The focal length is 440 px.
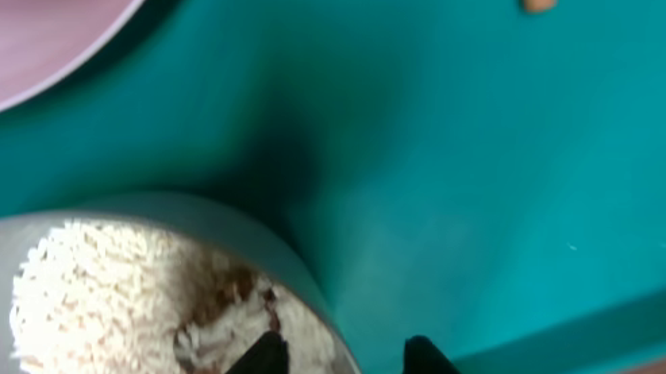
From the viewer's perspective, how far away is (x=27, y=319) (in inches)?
4.99

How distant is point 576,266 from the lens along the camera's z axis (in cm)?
14.5

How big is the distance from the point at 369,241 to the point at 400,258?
0.040 feet

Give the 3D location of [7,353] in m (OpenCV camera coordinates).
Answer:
(-0.094, 0.048, 0.128)

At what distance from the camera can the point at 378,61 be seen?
12.2 centimetres

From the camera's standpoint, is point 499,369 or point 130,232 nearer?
point 130,232

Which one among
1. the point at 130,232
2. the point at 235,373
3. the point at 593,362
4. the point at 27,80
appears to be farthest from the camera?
the point at 593,362

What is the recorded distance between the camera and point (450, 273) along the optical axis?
0.14 m

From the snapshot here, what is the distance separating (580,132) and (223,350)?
0.12 meters

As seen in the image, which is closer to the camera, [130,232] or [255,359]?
[255,359]

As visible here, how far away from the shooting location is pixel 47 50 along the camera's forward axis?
0.10 m

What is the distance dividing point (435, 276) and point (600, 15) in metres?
0.09

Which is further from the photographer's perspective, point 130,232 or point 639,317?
point 639,317

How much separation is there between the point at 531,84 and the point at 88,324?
0.15 m

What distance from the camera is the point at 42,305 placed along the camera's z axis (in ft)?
0.41

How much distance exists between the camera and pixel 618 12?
11.9cm

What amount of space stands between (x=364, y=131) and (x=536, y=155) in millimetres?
54

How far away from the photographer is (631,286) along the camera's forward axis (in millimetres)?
149

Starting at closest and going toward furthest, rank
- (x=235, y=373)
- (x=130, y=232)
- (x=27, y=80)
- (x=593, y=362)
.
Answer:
(x=235, y=373) → (x=27, y=80) → (x=130, y=232) → (x=593, y=362)

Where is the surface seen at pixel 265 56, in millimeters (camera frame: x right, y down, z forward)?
(-18, -36, 121)

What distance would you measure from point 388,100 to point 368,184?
26mm

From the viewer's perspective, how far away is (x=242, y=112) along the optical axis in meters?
0.13

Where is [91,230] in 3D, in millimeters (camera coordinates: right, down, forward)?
(-66, 12, 122)
